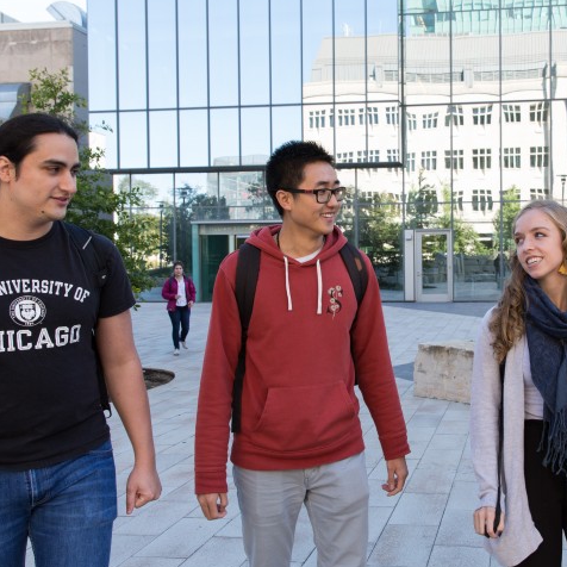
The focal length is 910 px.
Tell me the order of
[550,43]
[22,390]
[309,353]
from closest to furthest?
[22,390], [309,353], [550,43]

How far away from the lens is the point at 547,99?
2852 cm

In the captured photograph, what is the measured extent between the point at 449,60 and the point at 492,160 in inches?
138

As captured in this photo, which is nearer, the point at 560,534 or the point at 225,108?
the point at 560,534

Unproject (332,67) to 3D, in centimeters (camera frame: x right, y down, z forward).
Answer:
(158, -692, 2905)

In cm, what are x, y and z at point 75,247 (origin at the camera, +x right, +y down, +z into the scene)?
(-64, -11, 281)

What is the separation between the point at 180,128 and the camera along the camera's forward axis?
29.7 meters

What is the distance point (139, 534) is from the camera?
556 cm

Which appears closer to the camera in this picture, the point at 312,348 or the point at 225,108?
the point at 312,348

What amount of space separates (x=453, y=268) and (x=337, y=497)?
1066 inches

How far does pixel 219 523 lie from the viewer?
5794mm

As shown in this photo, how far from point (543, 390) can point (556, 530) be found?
18.9 inches

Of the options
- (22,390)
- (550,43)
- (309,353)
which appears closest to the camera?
(22,390)

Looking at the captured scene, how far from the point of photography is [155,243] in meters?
13.1

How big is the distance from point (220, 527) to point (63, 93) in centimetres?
816

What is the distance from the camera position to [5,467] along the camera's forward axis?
2581mm

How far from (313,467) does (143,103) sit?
91.1ft

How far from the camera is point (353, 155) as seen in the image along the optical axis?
96.8 ft

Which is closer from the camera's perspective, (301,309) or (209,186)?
(301,309)

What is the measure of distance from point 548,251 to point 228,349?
1137 mm

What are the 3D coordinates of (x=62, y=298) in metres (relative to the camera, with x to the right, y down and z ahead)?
(-0.65, 0.04, 2.67)

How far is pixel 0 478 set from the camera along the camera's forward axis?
8.48 feet

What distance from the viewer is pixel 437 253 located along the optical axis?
29644 millimetres
